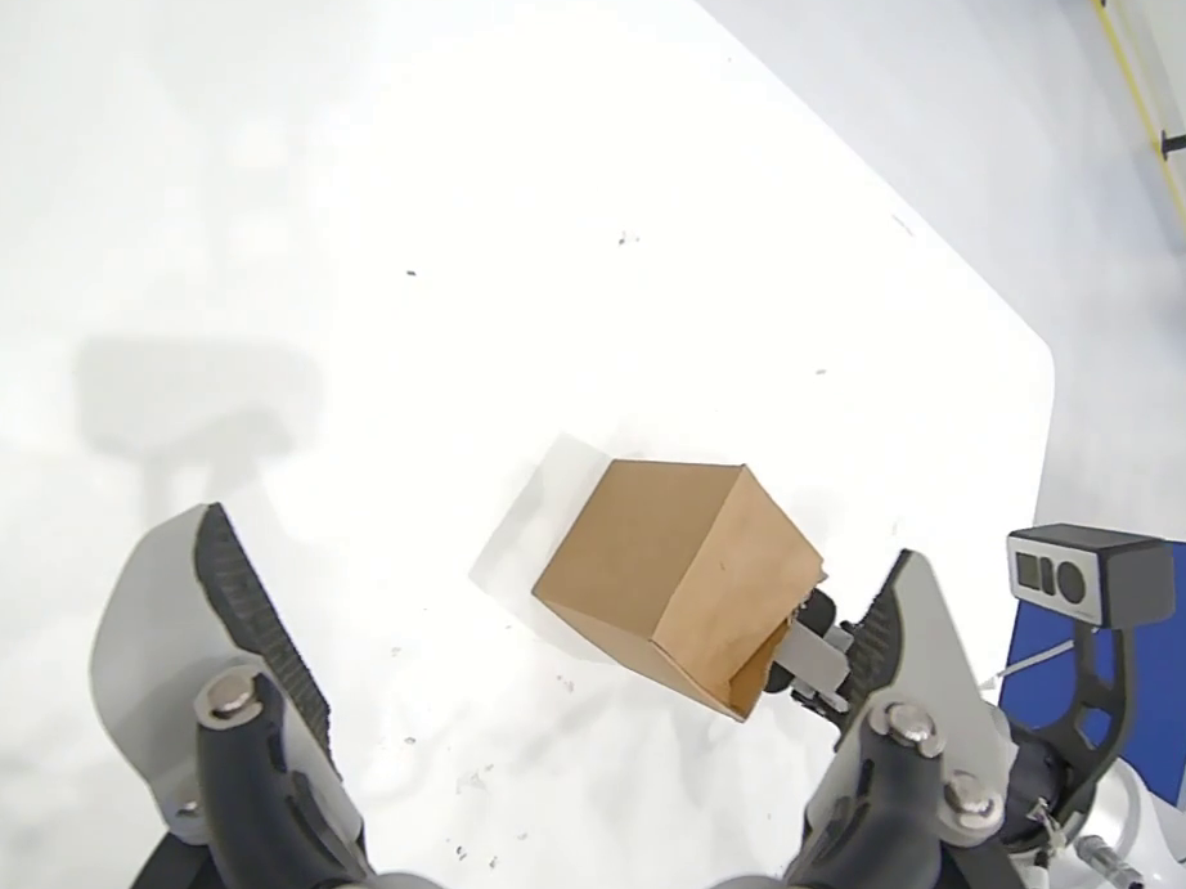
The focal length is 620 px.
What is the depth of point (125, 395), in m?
0.181
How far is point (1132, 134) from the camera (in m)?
2.767
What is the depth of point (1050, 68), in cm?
214.6
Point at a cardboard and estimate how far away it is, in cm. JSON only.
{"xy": [679, 570], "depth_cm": 24.3}
